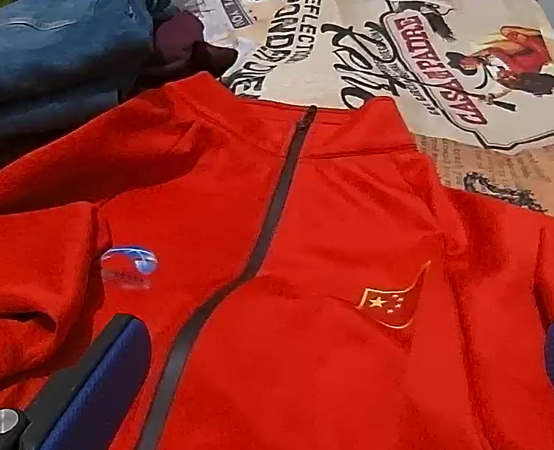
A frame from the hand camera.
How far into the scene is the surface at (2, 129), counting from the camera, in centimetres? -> 36.9 centimetres
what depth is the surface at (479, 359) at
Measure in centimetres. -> 20.3 centimetres
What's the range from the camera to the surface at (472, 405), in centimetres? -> 17.8 centimetres
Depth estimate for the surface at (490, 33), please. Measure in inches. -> 23.4 inches
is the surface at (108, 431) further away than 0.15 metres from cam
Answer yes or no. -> no
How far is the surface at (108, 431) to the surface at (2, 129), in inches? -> 14.7 inches
